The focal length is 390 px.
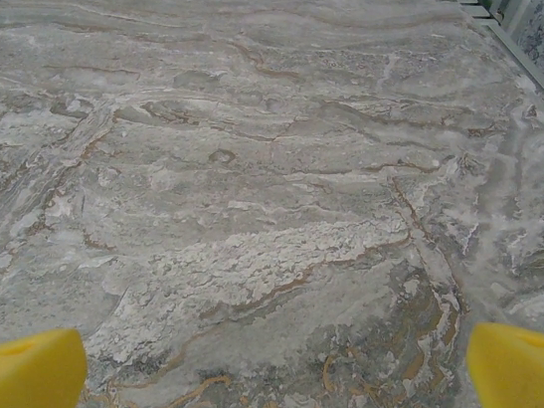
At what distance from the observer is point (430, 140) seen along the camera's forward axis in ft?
0.787

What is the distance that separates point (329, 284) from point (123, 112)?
0.164 metres

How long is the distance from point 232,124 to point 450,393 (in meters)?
0.177

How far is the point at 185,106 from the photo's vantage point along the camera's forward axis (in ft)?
0.812

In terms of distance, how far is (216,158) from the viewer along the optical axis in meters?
0.220

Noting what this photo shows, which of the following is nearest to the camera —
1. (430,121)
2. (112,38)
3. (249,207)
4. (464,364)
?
(464,364)

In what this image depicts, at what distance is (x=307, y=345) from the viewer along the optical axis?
0.516 ft

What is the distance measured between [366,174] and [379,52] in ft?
0.446

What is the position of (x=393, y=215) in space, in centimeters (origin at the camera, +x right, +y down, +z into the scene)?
(6.3, 0.6, 20.2)

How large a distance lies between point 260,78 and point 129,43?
10.7cm

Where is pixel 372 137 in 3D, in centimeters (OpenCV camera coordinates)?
(6.2, -4.1, 23.8)

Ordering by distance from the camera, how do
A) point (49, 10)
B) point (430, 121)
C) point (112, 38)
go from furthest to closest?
point (49, 10)
point (112, 38)
point (430, 121)

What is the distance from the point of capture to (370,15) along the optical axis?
13.37 inches

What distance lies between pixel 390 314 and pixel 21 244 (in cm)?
17.0

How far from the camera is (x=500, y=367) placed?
8.3 cm

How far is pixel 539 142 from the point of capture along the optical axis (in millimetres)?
244

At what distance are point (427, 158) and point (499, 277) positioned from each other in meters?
0.079

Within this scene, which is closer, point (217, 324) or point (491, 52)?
point (217, 324)

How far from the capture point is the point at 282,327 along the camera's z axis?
161 millimetres

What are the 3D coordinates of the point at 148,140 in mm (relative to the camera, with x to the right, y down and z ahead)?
(-72, -37, 227)

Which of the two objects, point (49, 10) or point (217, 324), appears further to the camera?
point (49, 10)

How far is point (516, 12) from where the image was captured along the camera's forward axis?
416 millimetres

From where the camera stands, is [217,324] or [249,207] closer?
[217,324]
